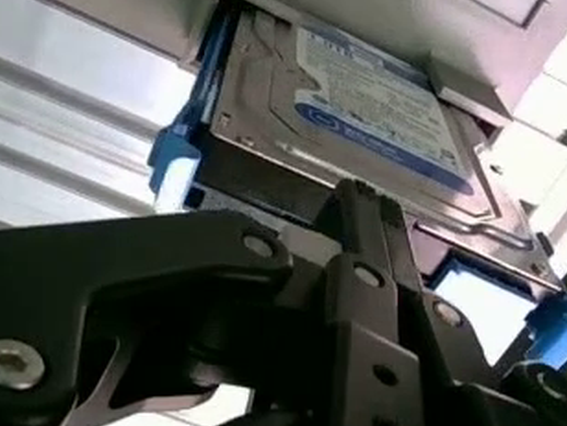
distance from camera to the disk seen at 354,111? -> 22.2 centimetres
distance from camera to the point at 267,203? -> 18.6 centimetres
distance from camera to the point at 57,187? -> 35.2 centimetres
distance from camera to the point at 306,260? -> 12.9 centimetres
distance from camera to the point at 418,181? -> 19.9 centimetres
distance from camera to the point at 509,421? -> 9.3 centimetres
